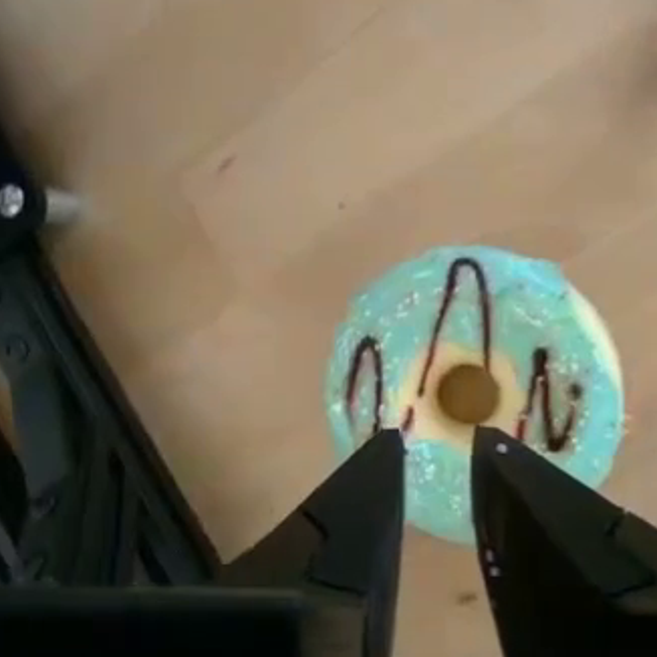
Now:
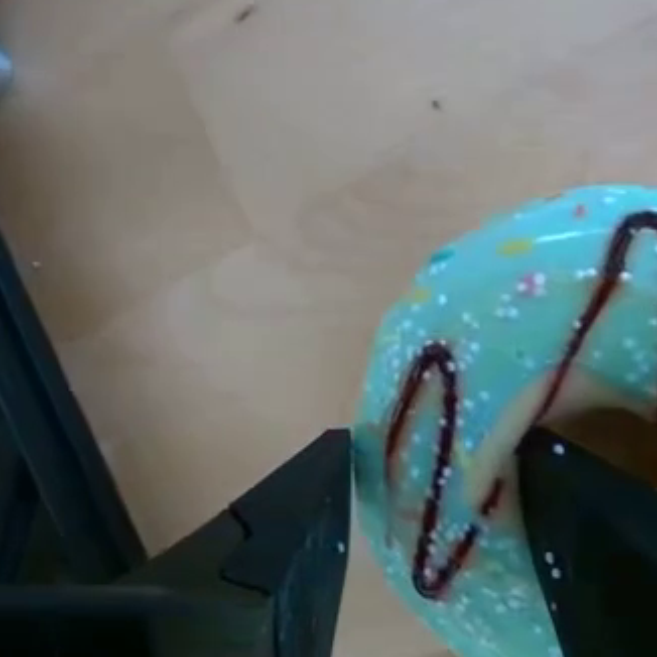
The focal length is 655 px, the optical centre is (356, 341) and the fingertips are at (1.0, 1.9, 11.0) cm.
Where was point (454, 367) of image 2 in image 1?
[378, 347]
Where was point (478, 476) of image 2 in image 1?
[399, 406]
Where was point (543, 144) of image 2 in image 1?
[404, 223]
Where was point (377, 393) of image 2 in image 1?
[338, 370]
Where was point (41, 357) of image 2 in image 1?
[114, 386]
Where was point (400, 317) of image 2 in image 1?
[346, 326]
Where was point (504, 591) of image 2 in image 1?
[421, 471]
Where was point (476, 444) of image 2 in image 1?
[396, 388]
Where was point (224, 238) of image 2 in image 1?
[222, 296]
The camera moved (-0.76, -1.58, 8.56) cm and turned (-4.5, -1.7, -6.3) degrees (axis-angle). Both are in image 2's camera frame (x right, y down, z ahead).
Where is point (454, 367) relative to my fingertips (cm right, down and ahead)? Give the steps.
Same point in image 1: (378, 347)
Lens distortion: small
Corrected for the turn = (378, 347) rotated by (4.5, 1.7, 6.3) degrees = (400, 299)
Shift in y = 299 − 367 = -68 px
Pixels from centre = 299 − 341 = -42 px
Depth = (focal length × move down − pixels from centre × move ahead) / shift = (655 × (-1.58) − (-42) × 8.56) / (-68) = (-1034.9 − (-359.52)) / (-68) = -675.38 / (-68) = 9.9 cm
Right of the camera = (x − centre x) × depth / focal length = (454 − 356) × 9.9 / 655 = 1.5 cm
Down from the camera = (y − centre y) × depth / focal length = (367 − 341) × 9.9 / 655 = 0.4 cm
From the fingertips = (right, down, depth) − fingertips = (1.5, 0.4, 9.9) − (1.0, 1.9, 11.0) = (0.5, -1.5, -1.1) cm
Would closing now pinch that exact spot? maybe
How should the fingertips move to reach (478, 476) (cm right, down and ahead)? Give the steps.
Same point in image 1: (399, 406)
Lens distortion: small
Corrected for the turn = (399, 406) rotated by (4.5, 1.7, 6.3) degrees = (414, 360)
Shift in y = 360 − 476 = -116 px
Pixels from centre = 360 − 341 = 19 px
Depth = (focal length × move down − pixels from centre × move ahead) / shift = (655 × (-1.58) − 19 × 8.56) / (-116) = (-1034.9 − 162.64) / (-116) = -1197.54 / (-116) = 10.3 cm
Right of the camera = (x − centre x) × depth / focal length = (478 − 356) × 10.3 / 655 = 1.9 cm
Down from the camera = (y − centre y) × depth / focal length = (476 − 341) × 10.3 / 655 = 2.1 cm
From the fingertips = (right, down, depth) − fingertips = (1.9, 2.1, 10.3) − (1.0, 1.9, 11.0) = (0.9, 0.2, -0.7) cm
Would closing now pinch that exact spot? yes
